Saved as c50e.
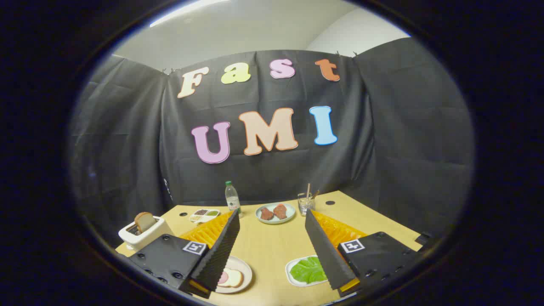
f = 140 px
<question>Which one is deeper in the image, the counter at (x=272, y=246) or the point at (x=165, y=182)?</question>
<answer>point at (x=165, y=182)</answer>
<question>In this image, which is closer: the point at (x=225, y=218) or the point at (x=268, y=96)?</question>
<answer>point at (x=225, y=218)</answer>
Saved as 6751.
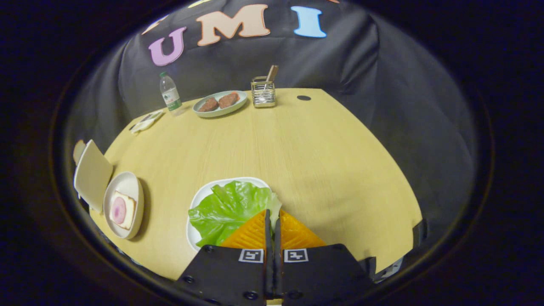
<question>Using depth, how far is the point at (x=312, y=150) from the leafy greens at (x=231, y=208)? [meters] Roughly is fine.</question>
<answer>0.22</answer>
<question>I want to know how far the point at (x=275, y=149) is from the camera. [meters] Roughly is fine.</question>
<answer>0.31</answer>
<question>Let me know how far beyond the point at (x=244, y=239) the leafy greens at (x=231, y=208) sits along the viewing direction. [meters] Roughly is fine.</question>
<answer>0.08</answer>
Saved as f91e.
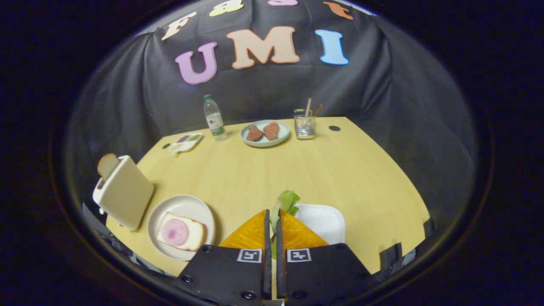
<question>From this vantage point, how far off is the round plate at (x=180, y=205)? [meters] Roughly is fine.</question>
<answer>0.29</answer>
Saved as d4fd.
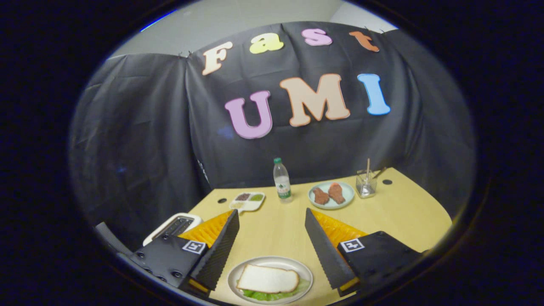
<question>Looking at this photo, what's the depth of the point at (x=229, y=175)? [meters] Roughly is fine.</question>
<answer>0.96</answer>
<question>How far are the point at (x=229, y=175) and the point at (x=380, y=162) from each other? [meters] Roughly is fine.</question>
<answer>1.05</answer>
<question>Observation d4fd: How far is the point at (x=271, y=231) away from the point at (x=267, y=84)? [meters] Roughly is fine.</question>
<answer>0.88</answer>
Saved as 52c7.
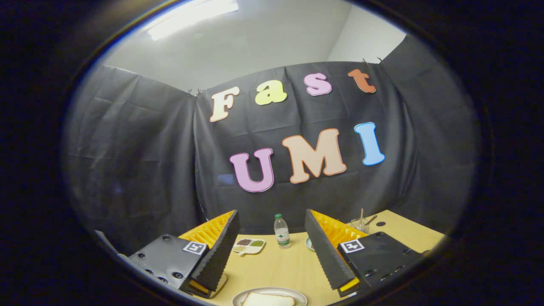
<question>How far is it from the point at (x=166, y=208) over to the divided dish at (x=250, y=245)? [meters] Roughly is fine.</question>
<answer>0.62</answer>
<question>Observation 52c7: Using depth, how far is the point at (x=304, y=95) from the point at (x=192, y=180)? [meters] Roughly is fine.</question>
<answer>1.11</answer>
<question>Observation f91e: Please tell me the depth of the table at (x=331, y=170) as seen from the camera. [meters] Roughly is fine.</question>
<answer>0.40</answer>
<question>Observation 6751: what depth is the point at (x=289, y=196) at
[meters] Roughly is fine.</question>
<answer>0.23</answer>
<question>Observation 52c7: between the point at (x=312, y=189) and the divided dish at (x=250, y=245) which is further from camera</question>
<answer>point at (x=312, y=189)</answer>
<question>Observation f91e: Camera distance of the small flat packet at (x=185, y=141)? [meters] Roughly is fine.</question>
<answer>0.60</answer>
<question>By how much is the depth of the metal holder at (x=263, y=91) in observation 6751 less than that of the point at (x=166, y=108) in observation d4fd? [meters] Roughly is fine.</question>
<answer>0.27</answer>
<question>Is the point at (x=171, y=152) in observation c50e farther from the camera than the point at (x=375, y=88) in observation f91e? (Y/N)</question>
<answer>Y</answer>
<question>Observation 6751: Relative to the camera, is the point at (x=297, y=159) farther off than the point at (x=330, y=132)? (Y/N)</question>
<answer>N</answer>
